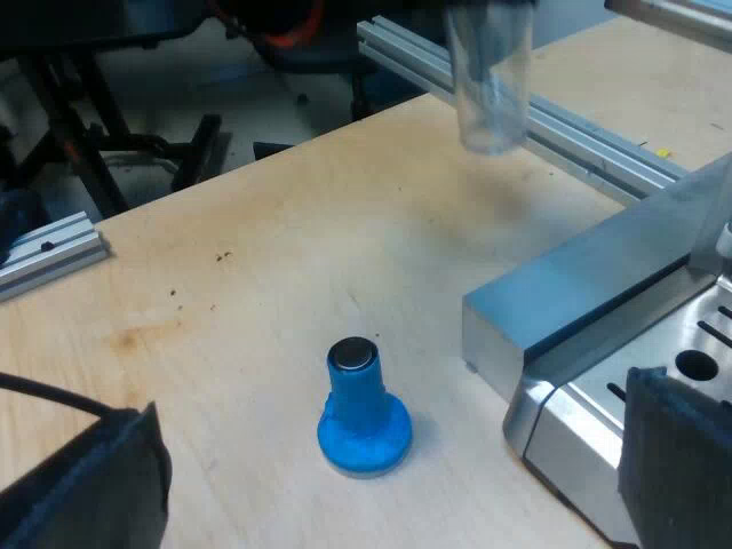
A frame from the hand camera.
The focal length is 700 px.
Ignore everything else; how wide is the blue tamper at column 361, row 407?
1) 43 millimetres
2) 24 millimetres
1
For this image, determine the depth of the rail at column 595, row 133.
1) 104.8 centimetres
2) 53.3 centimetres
2
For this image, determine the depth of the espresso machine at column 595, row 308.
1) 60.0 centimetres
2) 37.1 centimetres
2
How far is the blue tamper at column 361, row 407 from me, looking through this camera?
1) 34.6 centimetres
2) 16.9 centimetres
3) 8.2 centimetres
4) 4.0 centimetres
1
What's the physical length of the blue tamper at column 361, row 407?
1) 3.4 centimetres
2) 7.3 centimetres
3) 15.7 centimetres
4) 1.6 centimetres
2
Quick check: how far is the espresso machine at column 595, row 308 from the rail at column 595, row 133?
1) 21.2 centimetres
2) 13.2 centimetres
1
